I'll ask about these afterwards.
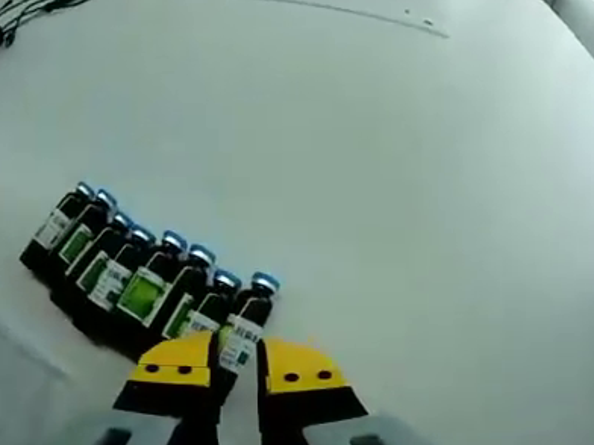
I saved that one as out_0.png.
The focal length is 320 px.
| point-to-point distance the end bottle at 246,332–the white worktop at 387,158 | 15 cm |
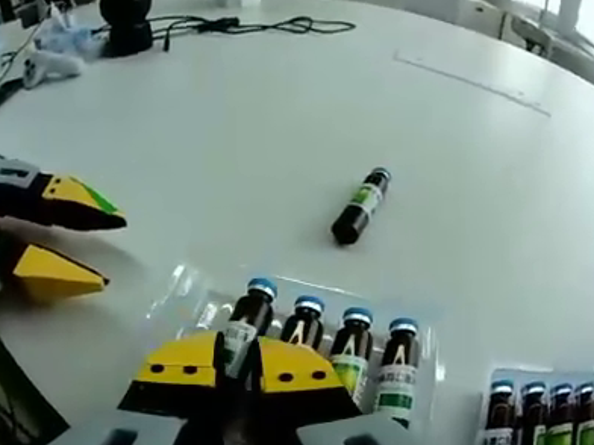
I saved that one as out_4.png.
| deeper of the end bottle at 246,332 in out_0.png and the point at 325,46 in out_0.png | the point at 325,46 in out_0.png |
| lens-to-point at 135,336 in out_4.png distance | 15 cm |
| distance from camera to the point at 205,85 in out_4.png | 35 cm |
